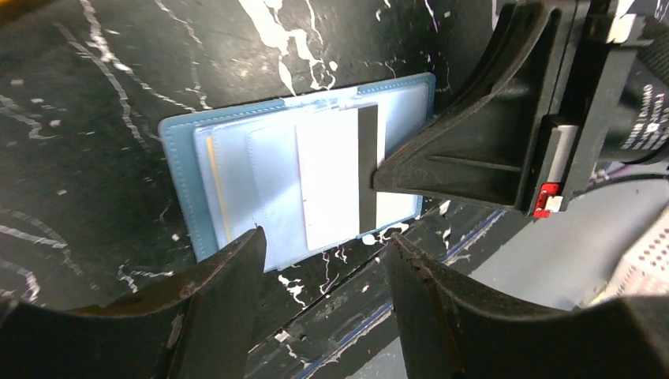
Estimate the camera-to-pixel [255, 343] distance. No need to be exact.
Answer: 0.24 meters
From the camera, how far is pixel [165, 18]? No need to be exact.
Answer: 0.13 meters
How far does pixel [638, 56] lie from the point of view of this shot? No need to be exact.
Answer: 0.15 meters
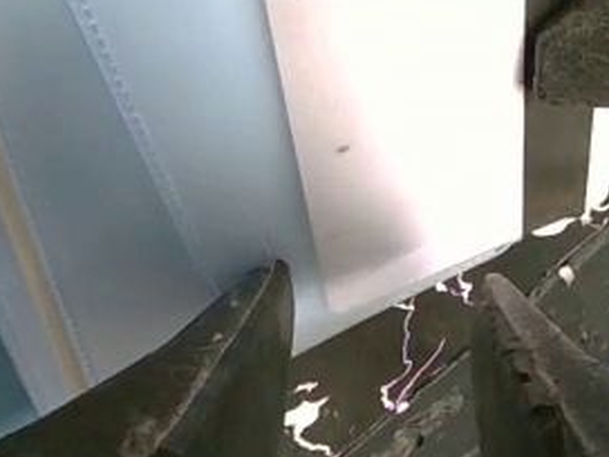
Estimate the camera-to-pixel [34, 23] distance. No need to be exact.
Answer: 0.11 meters
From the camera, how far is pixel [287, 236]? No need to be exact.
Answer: 0.15 meters
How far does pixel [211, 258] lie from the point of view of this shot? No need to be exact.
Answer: 0.14 meters
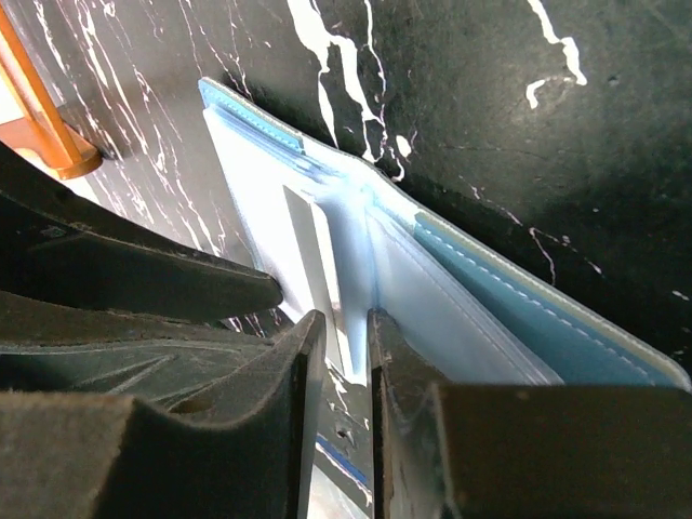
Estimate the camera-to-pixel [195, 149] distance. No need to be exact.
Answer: 0.21 meters
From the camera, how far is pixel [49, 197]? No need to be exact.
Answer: 0.16 meters
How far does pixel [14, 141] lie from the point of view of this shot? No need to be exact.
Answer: 0.46 meters
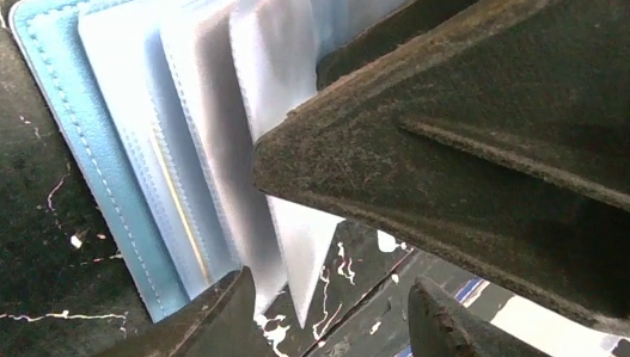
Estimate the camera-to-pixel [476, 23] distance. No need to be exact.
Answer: 0.08 meters
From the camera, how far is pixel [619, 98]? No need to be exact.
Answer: 0.08 meters
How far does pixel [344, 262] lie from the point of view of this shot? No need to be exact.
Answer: 0.22 meters
